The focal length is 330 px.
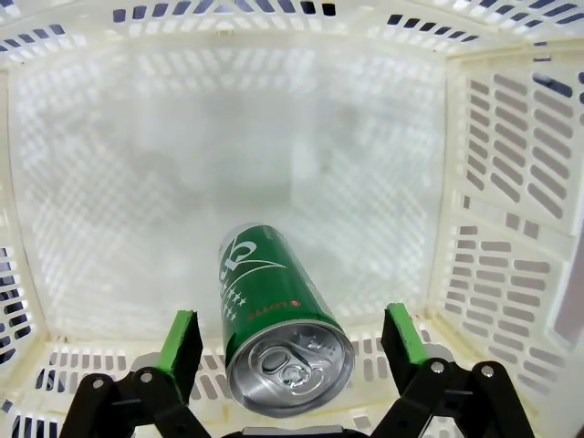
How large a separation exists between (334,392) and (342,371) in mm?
12

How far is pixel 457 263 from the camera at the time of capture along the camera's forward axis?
0.817 ft

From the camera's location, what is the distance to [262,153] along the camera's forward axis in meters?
0.226

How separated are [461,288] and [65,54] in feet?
1.157

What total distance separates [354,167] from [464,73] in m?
0.117

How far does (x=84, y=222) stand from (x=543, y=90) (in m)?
0.322

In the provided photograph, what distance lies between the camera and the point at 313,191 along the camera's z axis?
0.240 m

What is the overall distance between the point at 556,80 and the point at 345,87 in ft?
0.473

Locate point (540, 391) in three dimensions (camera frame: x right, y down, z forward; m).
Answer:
(0.157, 0.106, 0.147)

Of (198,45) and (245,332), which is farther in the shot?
(198,45)

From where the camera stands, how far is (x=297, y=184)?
9.33 inches

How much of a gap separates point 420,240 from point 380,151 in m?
0.086

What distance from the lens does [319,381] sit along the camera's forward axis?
12.7 centimetres

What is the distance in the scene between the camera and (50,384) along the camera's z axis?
183mm

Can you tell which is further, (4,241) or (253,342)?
(4,241)

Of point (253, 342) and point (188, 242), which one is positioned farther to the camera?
point (188, 242)

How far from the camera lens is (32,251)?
213 millimetres

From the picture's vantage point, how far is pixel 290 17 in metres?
0.166

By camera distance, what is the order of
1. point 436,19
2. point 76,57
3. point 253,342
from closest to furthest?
point 253,342
point 436,19
point 76,57

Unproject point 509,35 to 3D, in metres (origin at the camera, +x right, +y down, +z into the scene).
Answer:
(0.127, -0.110, 0.140)

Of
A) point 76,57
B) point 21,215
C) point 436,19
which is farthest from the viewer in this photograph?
point 21,215

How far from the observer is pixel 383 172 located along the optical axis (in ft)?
0.805

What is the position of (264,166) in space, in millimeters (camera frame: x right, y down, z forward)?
(-19, -41, 229)
